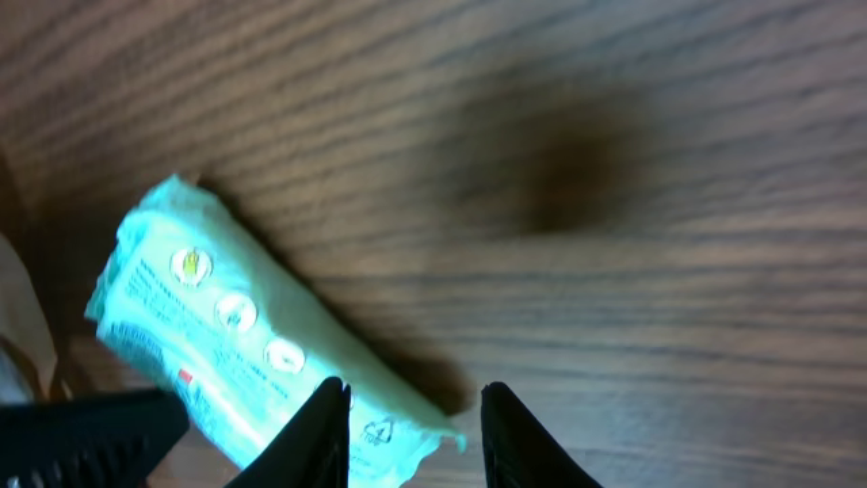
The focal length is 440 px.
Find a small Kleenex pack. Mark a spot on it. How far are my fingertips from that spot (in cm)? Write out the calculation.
Where the fingertips would meet: at (428, 402), depth ≈ 9.5 cm
Small Kleenex pack: at (209, 317), depth ≈ 13.6 cm
Ahead = object depth - fingertip depth = 13.6 - 9.5 = 4.1 cm
Right of the fingertips ≈ -6.8 cm
Down from the fingertips ≈ -1.1 cm
Distance = sqrt(ahead^2 + right^2 + down^2) = sqrt(4.1^2 + (-6.8)^2 + (-1.1)^2) = 8.0 cm
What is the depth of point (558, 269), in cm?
12.8
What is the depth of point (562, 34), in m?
0.111
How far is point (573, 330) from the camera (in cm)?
13.2
